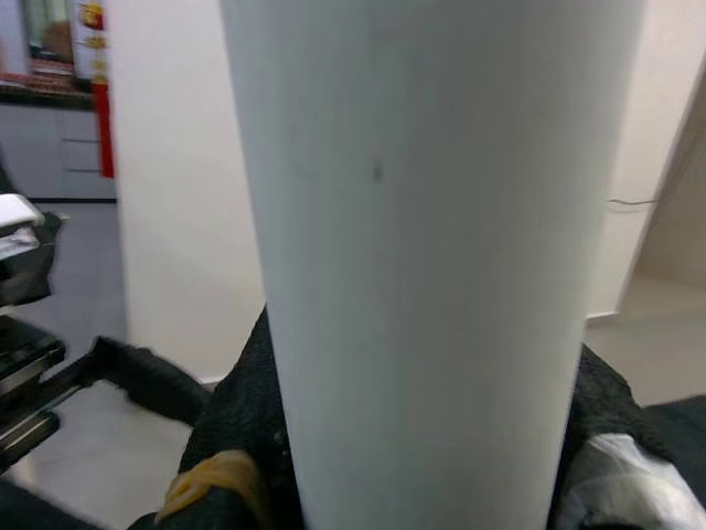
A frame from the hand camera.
camera depth of the leg at (429,265) ... 49 mm
closer one (the spot at (344,210), the spot at (8,396)) ... the spot at (344,210)
distance camera to the spot at (469,304) ... 51 mm
the spot at (286,411) camera range ... 63 mm
the spot at (534,21) camera depth ... 42 mm
measured distance the leg at (429,265) to the spot at (534,21) ... 26 mm
the spot at (449,102) camera depth ... 44 mm
